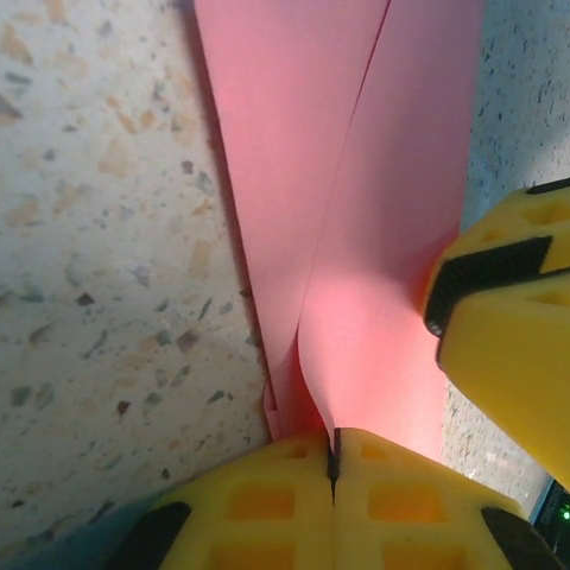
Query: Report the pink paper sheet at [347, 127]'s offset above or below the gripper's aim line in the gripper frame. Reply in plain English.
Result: In the tool frame, the vertical correction needed to align with the pink paper sheet at [347, 127] is 6.1 cm up.
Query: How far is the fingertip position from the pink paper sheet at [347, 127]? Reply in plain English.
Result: The separation between the fingertips and the pink paper sheet at [347, 127] measures 6.3 cm.
